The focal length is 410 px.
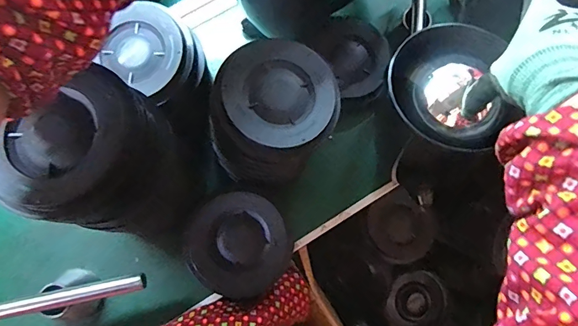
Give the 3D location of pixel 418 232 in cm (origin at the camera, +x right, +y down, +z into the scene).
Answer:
(20.4, 11.0, 64.0)

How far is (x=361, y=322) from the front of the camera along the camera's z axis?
667 mm

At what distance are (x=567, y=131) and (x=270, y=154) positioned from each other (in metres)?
0.347

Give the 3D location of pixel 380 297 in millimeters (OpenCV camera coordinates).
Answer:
(147, 215, 654)

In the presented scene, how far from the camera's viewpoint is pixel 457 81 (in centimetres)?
39.6

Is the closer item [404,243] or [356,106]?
[356,106]

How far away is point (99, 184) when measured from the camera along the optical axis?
29.8 centimetres

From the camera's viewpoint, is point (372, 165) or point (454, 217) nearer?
point (372, 165)

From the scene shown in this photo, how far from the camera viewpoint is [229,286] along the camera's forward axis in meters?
0.453

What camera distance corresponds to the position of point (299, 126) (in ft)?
1.285

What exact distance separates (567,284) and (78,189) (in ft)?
1.004

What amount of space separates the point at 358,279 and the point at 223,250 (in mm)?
270

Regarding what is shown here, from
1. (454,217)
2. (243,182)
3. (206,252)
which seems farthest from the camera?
(454,217)

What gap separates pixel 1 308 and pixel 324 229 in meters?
0.367

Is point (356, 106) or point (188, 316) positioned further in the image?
point (356, 106)

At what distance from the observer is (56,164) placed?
306 mm

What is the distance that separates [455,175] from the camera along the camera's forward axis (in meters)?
0.616

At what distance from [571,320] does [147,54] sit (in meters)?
0.425

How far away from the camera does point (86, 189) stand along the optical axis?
29.3cm

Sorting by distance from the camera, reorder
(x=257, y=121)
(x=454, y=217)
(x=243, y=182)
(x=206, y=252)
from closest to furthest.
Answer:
(x=257, y=121) → (x=206, y=252) → (x=243, y=182) → (x=454, y=217)

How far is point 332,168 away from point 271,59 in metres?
0.189

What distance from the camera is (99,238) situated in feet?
1.727

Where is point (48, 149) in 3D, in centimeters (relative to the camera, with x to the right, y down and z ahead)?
(-17.7, -1.0, 30.9)
